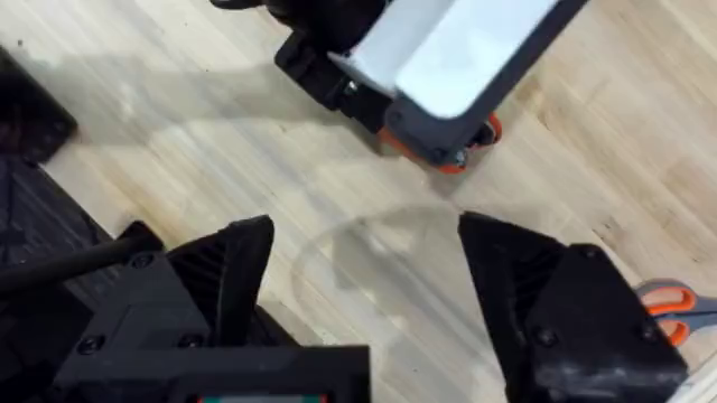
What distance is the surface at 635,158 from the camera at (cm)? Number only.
45.9
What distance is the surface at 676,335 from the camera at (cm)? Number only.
45.6
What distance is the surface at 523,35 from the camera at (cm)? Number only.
12.3
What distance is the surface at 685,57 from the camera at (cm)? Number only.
45.2
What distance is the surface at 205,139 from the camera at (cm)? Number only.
48.2
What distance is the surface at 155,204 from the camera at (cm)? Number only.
48.7
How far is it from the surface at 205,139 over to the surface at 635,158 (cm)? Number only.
49.2
